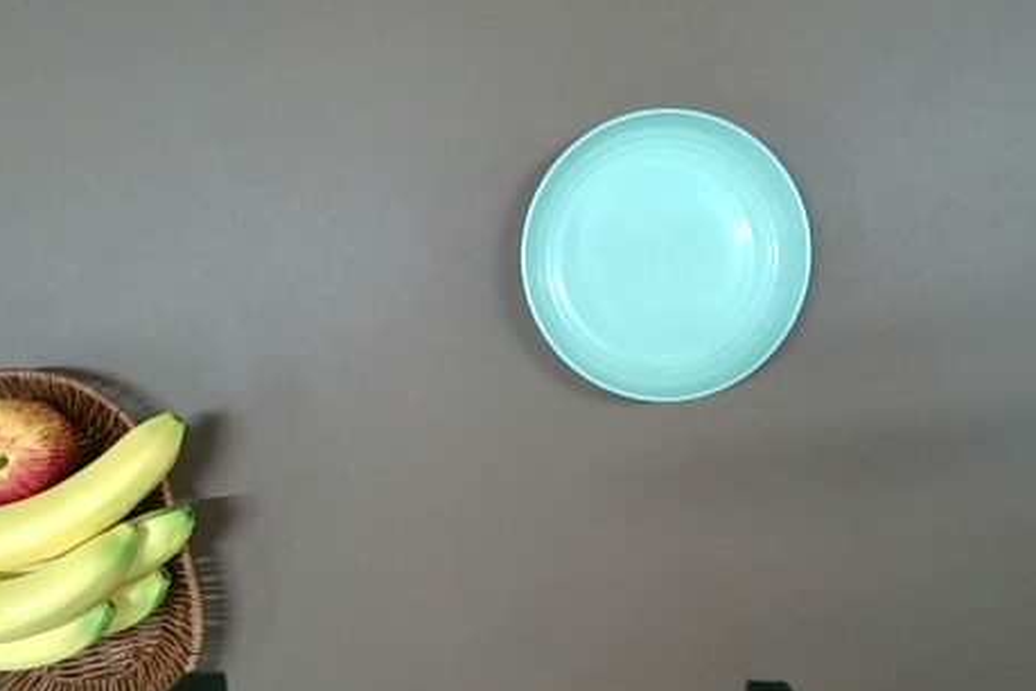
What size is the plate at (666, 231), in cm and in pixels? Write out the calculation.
Actual size ≈ 20.0 cm
Edges: (666, 109), (666, 400)
Size in pixels = 400 - 109 = 291 px
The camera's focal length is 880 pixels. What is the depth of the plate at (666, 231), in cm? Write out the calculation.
Depth = focal length · actual size / size in pixels = 880 · 20.0 / 291 = 60.5 cm
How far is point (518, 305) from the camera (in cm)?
62.7
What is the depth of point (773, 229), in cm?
61.0
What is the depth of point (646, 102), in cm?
61.1
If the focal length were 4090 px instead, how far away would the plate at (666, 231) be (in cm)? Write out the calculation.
Depth = focal length · actual size / size in pixels = 4090 · 20.0 / 291 = 281.1 cm
